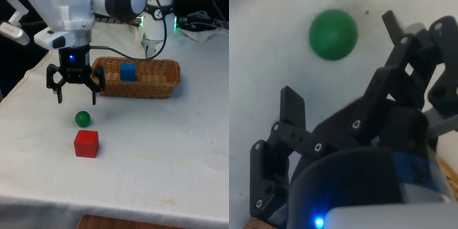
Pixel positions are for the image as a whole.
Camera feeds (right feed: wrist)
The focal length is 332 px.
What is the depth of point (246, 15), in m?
0.310
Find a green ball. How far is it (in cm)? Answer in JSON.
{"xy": [332, 34], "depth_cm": 27.5}
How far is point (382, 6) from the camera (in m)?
0.303
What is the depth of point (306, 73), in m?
0.346
